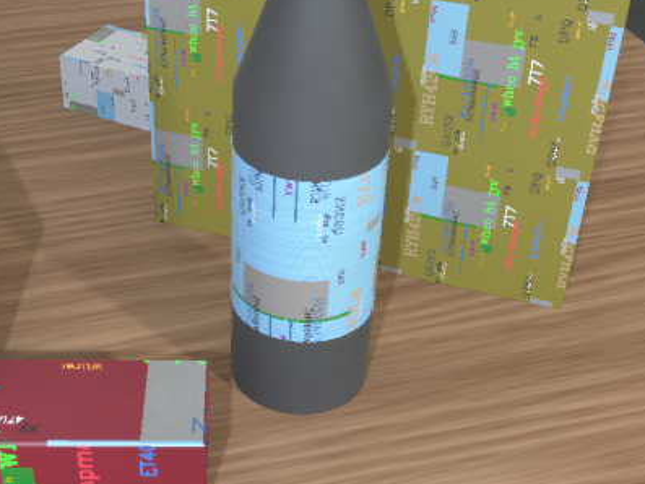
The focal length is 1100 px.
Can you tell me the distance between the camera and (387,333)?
0.507 metres

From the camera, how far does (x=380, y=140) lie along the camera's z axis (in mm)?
401

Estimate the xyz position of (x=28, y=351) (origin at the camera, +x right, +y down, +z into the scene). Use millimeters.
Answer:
(-131, 49, 483)

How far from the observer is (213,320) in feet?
1.667

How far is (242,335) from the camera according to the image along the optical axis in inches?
17.78

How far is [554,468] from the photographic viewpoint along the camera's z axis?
445mm

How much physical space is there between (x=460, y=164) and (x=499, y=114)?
3.1cm

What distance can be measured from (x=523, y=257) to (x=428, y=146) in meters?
0.070

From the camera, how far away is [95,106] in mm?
656

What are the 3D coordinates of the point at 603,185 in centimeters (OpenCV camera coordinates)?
(15.6, -3.1, 62.3)

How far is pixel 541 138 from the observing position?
482 mm

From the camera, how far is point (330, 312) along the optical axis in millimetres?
432

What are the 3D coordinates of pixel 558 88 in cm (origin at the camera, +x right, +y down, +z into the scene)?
(9.9, -6.4, 46.7)

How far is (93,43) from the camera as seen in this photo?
663 mm
